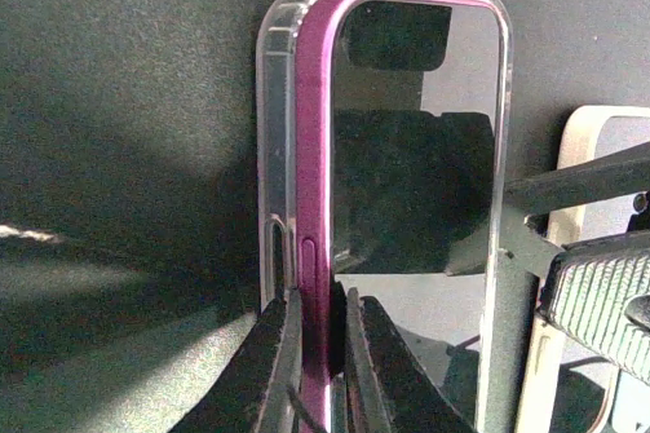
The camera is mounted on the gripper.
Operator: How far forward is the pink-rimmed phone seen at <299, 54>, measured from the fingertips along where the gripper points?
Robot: Approx. 1.2 centimeters.
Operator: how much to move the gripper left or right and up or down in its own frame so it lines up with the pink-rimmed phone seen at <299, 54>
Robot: Left: 0.4 centimeters, then up: 4.8 centimeters.
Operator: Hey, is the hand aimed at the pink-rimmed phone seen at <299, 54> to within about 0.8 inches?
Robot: no
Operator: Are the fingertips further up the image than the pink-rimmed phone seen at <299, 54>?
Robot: No.
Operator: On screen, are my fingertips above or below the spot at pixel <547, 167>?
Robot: Below.
